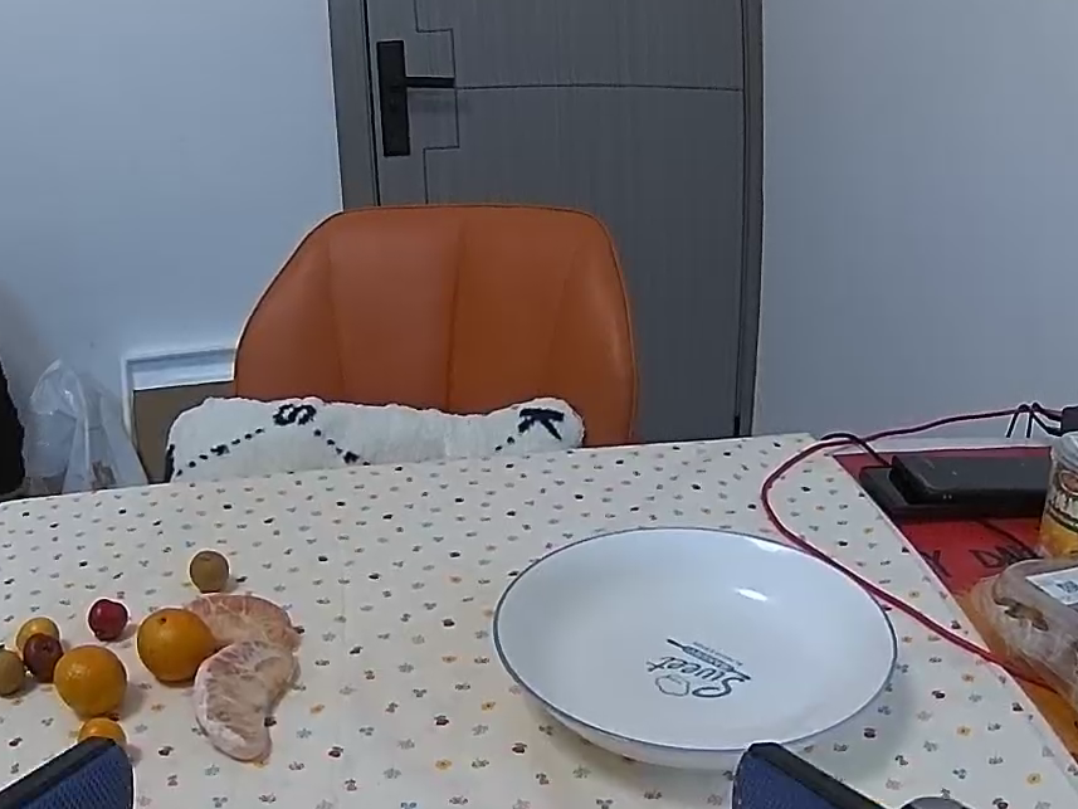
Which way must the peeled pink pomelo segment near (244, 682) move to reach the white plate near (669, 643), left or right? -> right
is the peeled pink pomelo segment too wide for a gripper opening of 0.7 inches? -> Yes
